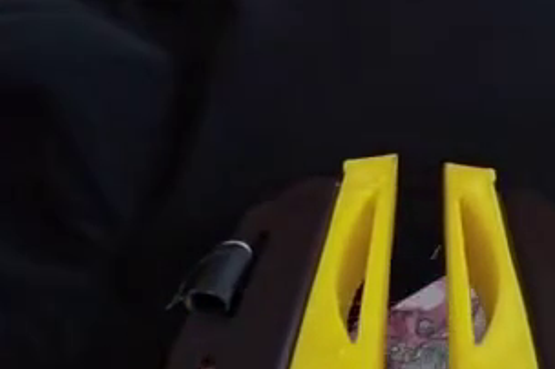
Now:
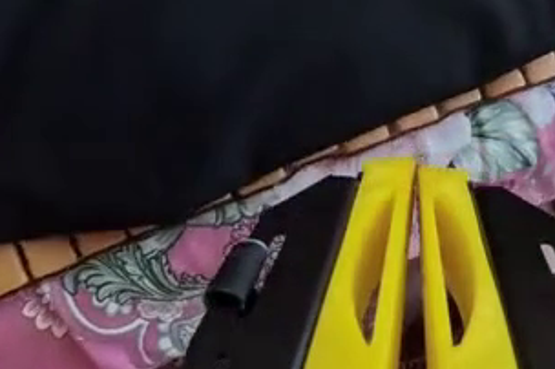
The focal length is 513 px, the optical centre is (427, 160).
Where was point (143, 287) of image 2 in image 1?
out of view
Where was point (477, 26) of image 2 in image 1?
out of view
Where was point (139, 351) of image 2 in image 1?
out of view
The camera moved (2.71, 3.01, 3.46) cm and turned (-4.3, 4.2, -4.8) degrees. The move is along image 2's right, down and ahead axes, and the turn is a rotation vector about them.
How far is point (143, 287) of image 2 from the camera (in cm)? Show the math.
In image 1: out of view, so can't triangulate
Estimated depth ≈ 19.1 cm
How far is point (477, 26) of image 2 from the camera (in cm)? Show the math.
In image 1: out of view, so can't triangulate
Estimated depth ≈ 22.6 cm
